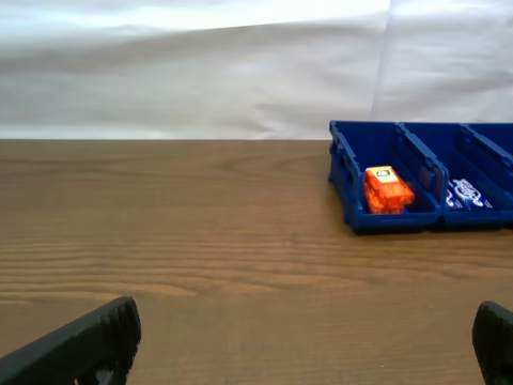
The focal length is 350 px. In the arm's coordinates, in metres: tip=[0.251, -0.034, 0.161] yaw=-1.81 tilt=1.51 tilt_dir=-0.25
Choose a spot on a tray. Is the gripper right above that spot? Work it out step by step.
Tray: at (393, 218)
Spot straight below the gripper: below the picture
Gap right in the picture ≈ 0.097 m
Gap up in the picture ≈ 0.253 m
Picture right, in the arm's axes = (cos(yaw), sin(yaw)) = (cos(-1.81), sin(-1.81)) = (-0.237, -0.972)
Picture up, in the arm's axes = (-sin(yaw), cos(yaw)) = (0.972, -0.237)
Move = gap right × picture right + gap up × picture up = 0.097 × (-0.237, -0.972) + 0.253 × (0.972, -0.237) = (0.223, -0.154) m
Goal = tip + move = (0.251, -0.034) + (0.223, -0.154) = (0.474, -0.188) m
Length of the move = √(0.223² + (-0.154)²) = 0.271 m
Lined up (within 0.02 m)? 0.271 ≥ 0.02, so no
